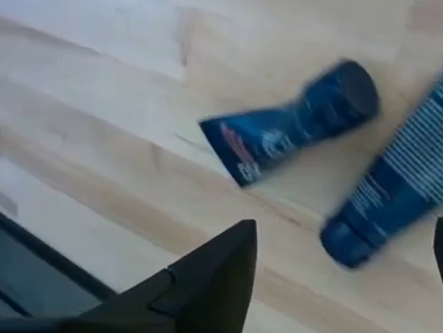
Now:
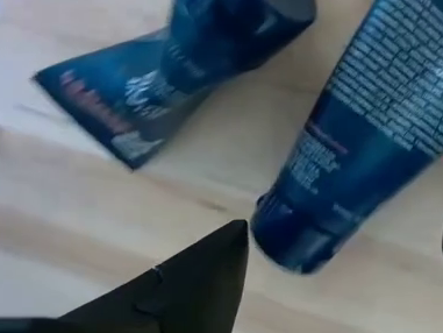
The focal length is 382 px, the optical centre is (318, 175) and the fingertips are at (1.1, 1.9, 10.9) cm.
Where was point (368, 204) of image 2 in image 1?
[395, 227]
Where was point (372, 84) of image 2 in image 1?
[408, 156]
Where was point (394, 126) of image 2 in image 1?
[418, 183]
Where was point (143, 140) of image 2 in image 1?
[258, 169]
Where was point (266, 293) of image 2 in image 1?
[311, 287]
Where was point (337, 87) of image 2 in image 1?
[387, 156]
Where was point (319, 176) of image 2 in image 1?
[368, 207]
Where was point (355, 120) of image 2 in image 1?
[395, 176]
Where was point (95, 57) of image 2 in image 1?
[244, 117]
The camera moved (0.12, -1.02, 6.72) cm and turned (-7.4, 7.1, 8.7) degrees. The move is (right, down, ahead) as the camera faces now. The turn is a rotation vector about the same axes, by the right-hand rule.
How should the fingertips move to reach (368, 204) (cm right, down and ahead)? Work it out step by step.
Match in image 1: (395, 227)
Lens distortion: small
Corrected for the turn = (395, 227) rotated by (7.4, -7.1, -8.7) degrees = (350, 169)
Shift in y = 169 - 204 = -35 px
Pixels from centre = 169 - 175 = -6 px
Depth = (focal length × move down - pixels from centre × move ahead) / shift = (382 × (-1.02) - (-6) × 6.72) / (-35) = (-389.64 - (-40.32)) / (-35) = -349.32 / (-35) = 10.0 cm
Right of the camera = (x - centre x) × depth / focal length = (368 - 318) × 10.0 / 382 = 1.3 cm
Down from the camera = (y - centre y) × depth / focal length = (204 - 175) × 10.0 / 382 = 0.8 cm
Offset = (right, down, depth) - fingertips = (1.3, 0.8, 10.0) - (1.1, 1.9, 10.9) = (0.2, -1.1, -0.9) cm
Would closing now pinch that exact spot? maybe
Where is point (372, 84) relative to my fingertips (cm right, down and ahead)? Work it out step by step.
Match in image 1: (408, 156)
Lens distortion: small
Corrected for the turn = (408, 156) rotated by (7.4, -7.1, -8.7) degrees = (353, 97)
Shift in x = 353 - 372 = -19 px
Pixels from centre = 353 - 318 = 35 px
Depth = (focal length × move right - pixels from centre × move ahead) / shift = (382 × 0.12 - 35 × 6.72) / (-19) = (45.84 - 235.2) / (-19) = -189.36 / (-19) = 10.0 cm
Right of the camera = (x - centre x) × depth / focal length = (372 - 318) × 10.0 / 382 = 1.4 cm
Down from the camera = (y - centre y) × depth / focal length = (84 - 175) × 10.0 / 382 = -2.4 cm
Offset = (right, down, depth) - fingertips = (1.4, -2.4, 10.0) - (1.1, 1.9, 10.9) = (0.3, -4.3, -0.9) cm
Would closing now pinch that exact spot? no
